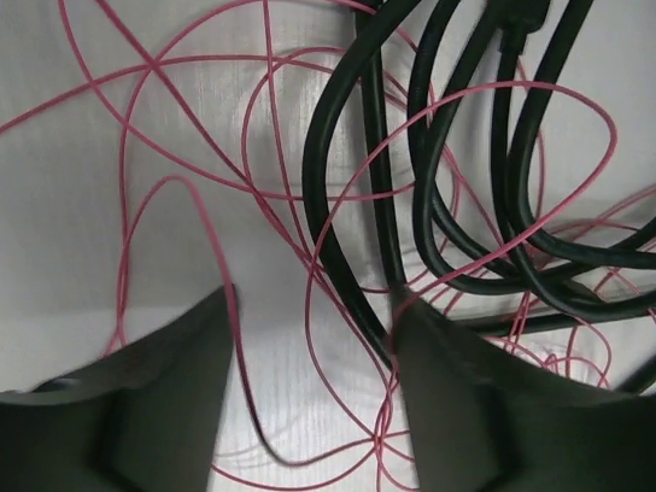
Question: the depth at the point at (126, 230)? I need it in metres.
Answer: 0.135 m

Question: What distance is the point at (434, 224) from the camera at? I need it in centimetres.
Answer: 16.1 cm

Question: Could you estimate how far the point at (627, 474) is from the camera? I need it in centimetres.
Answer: 4.3 cm

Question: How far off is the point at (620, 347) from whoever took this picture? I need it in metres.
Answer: 0.212 m

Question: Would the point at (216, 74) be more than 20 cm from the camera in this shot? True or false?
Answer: false

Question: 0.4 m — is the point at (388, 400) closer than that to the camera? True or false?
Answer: true

